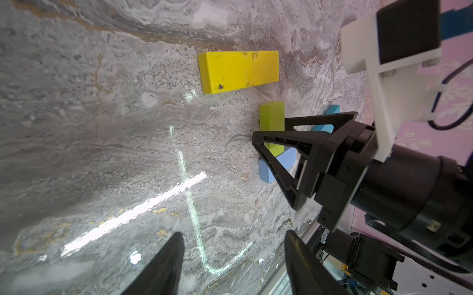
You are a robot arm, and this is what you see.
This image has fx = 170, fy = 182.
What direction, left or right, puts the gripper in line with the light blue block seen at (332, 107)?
My answer: right.
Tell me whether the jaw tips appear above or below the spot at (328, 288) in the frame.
The jaw tips appear above the spot at (328, 288) in the frame.
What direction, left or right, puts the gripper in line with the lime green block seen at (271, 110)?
My answer: right.
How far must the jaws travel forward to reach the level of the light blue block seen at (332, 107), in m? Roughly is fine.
0.25 m in the pointing direction.
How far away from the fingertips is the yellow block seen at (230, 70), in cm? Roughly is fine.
That's about 12 cm.
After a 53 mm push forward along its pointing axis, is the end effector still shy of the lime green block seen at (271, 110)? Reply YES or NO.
YES
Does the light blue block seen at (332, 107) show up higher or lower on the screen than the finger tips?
The light blue block seen at (332, 107) is higher in the picture.
